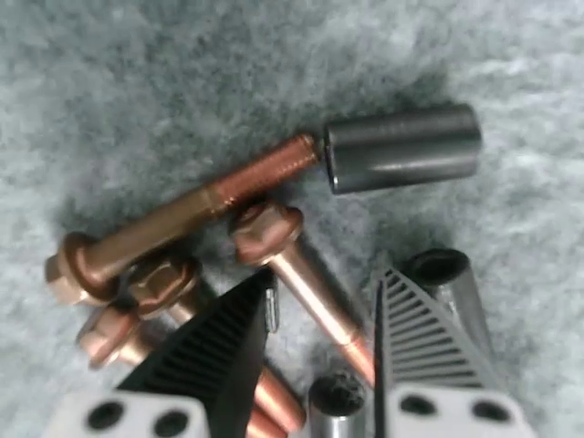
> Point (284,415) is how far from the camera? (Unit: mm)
The image puts point (284,415) at a depth of 127 mm.
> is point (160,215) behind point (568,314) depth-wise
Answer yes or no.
No.
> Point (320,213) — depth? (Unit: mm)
Measured from the camera, point (320,213) is 109 mm away.
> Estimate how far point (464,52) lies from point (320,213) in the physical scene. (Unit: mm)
distance from point (320,213) to point (464,52) is roughly 51 mm
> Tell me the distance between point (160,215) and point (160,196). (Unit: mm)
The distance of point (160,215) from point (160,196) is about 7 mm.
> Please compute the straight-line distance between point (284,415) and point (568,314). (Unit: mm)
Point (284,415) and point (568,314) sit about 90 mm from each other.
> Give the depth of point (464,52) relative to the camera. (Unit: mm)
From where the picture was taken, point (464,52) is about 96 mm away.
